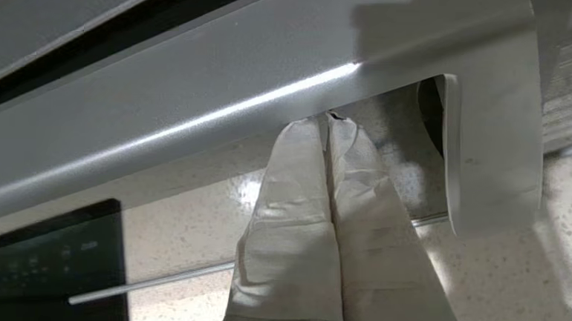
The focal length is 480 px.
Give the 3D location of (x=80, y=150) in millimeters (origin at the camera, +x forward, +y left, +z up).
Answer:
(129, 56, 3)

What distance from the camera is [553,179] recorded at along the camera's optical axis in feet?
1.10

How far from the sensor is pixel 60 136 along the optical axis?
0.13m

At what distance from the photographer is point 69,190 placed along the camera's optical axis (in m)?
0.14

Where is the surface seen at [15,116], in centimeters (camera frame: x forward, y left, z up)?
(14.2, 8.2, 1.3)

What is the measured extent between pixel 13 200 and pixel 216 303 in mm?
301

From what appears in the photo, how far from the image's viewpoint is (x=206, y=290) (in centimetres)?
42.4

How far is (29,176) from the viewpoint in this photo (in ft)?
0.44

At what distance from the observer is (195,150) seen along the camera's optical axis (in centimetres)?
12.3

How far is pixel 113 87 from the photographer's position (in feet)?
0.42

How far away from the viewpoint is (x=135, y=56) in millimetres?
126

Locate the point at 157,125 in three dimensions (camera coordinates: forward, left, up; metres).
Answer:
(0.121, 0.033, 0.009)

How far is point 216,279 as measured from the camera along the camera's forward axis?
421 millimetres
